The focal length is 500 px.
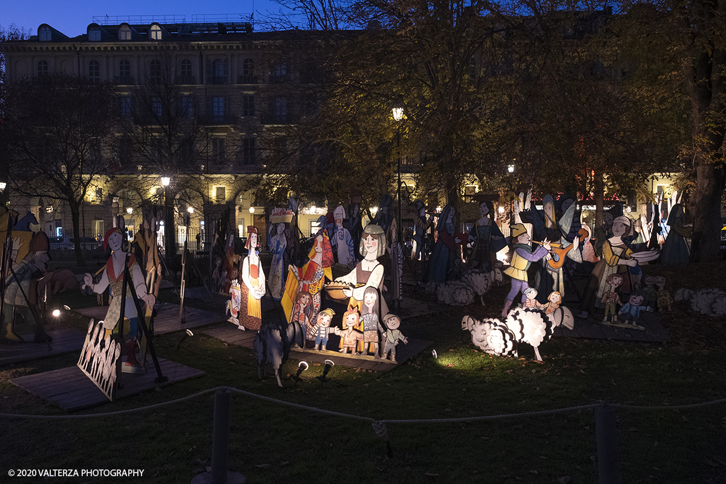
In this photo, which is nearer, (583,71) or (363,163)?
(583,71)

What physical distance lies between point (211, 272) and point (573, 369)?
12.2m

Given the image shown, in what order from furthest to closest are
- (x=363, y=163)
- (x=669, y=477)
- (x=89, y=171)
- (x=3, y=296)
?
(x=89, y=171) → (x=363, y=163) → (x=3, y=296) → (x=669, y=477)

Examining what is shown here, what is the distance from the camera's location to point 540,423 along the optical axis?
18.7 feet

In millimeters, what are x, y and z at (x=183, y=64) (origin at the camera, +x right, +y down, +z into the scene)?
(-16598, -16375, 46406)

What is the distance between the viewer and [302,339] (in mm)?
8188

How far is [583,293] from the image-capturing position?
10898 mm

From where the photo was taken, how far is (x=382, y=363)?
7867 mm

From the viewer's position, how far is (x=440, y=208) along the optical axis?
2600 centimetres

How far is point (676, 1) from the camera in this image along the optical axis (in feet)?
45.3

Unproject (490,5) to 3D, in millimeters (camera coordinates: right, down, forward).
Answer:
(3296, -6100, 12961)

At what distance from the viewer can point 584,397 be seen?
21.4ft

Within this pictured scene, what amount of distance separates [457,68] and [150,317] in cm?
1126

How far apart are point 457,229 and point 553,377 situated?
25.4ft

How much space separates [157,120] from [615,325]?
74.3ft

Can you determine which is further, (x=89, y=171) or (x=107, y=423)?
(x=89, y=171)

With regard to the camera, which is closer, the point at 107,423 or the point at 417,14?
the point at 107,423

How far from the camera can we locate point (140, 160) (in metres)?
33.7

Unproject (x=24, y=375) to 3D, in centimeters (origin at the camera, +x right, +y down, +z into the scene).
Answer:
(-507, 200, 754)

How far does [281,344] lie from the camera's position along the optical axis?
7.02m

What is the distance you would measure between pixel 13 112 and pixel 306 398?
22.2 m

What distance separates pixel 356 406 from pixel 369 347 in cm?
200

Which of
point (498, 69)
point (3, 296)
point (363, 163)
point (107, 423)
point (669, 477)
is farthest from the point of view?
point (498, 69)
